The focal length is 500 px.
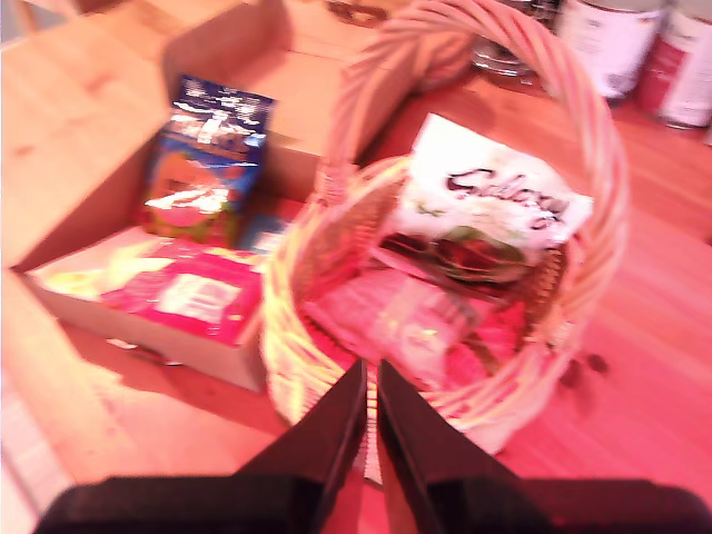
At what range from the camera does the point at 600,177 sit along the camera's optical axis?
19.2 cm

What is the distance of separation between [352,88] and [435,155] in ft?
0.219

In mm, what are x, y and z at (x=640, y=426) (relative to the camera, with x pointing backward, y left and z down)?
(-352, -193, 109)

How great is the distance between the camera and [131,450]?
35.3cm

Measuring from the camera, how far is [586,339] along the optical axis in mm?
396

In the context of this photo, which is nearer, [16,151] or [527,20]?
[527,20]

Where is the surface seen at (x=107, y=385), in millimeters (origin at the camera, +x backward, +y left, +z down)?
(-384, 194, 88)

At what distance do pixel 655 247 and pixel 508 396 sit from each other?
0.295 metres

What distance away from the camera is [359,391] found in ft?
0.360

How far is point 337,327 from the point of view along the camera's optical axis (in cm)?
36.5

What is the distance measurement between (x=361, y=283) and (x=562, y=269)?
0.139 meters

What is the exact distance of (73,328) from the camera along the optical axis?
41.7 cm

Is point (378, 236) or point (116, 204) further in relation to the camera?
point (116, 204)

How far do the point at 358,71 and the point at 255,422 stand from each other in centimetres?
24.8

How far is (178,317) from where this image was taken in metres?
0.347

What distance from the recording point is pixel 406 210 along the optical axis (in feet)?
1.129

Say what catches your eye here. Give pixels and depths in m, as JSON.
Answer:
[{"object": "Galaxy bag", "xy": [491, 196], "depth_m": 0.304}, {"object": "basket", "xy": [290, 290], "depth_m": 0.302}, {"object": "flat red-and-white bag", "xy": [189, 295], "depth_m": 0.365}]

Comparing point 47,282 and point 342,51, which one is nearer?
point 47,282
